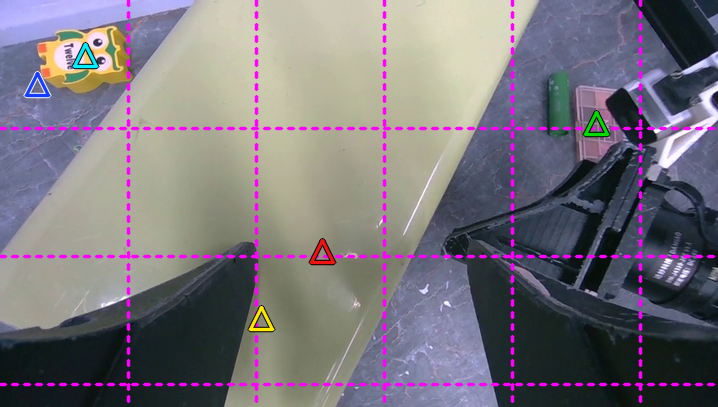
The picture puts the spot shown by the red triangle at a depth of 6.3 in.
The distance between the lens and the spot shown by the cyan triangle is 13.2 in.
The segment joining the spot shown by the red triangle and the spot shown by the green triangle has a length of 14.5 in.
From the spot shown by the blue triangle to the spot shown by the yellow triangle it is 14.5 in.
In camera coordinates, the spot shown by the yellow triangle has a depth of 5.9 in.
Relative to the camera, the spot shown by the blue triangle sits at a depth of 13.5 in.
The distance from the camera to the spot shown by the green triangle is 15.3 in.
